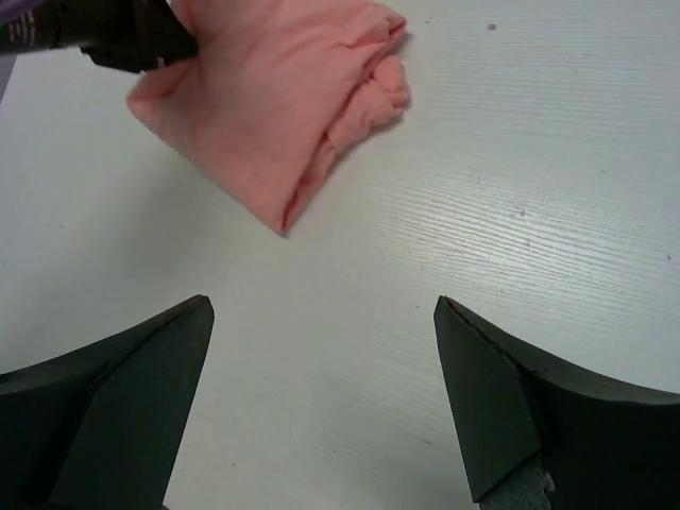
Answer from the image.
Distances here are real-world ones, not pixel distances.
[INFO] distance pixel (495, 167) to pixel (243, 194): 8.4 inches
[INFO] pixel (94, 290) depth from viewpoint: 18.6 inches
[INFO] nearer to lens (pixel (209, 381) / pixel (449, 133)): pixel (449, 133)
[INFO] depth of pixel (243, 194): 14.7 inches
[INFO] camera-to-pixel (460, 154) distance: 12.7 inches
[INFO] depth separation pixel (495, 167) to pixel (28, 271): 8.7 inches
